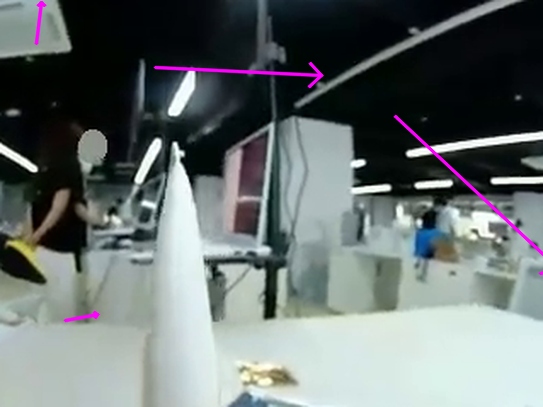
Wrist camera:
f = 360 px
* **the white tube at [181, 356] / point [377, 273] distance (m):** 3.95
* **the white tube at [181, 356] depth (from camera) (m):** 0.09
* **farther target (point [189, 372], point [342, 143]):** point [342, 143]
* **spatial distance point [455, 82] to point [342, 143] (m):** 2.00
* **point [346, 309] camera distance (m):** 3.81
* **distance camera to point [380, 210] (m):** 5.55
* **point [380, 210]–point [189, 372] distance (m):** 5.74
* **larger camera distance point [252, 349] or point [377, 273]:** point [377, 273]
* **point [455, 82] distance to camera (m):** 3.59
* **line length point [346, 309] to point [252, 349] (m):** 3.56
